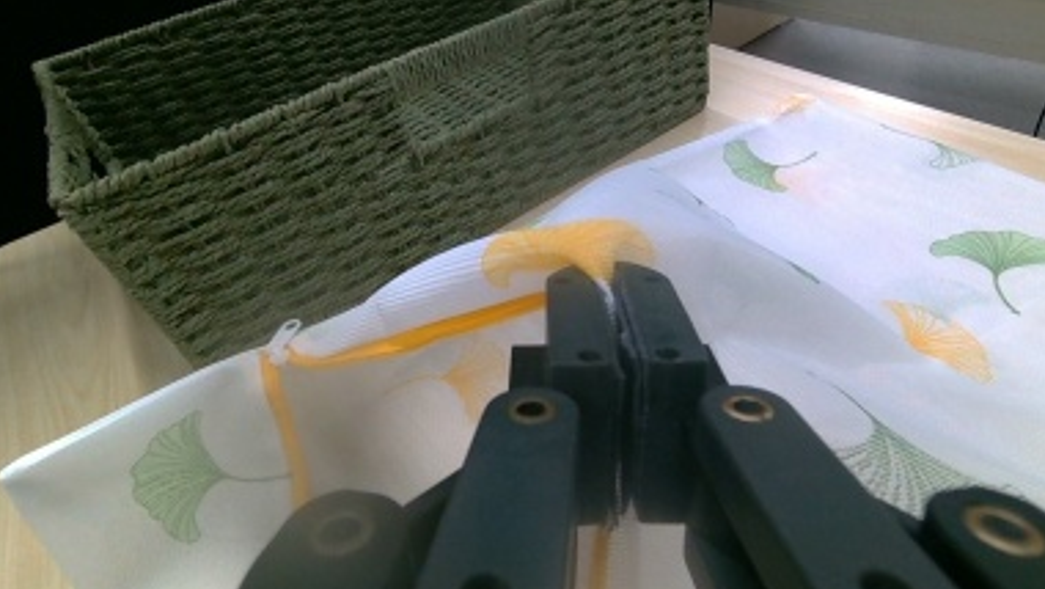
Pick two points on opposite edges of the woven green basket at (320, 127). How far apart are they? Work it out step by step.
Physical size: about 36.7 cm
Opposite edges: (76, 227), (705, 17)
Size in pixels = sqrt((705 - 76)^2 + (227 - 17)^2) = 663 px
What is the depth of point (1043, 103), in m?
1.132
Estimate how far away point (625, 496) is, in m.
0.087
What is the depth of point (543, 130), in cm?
35.9
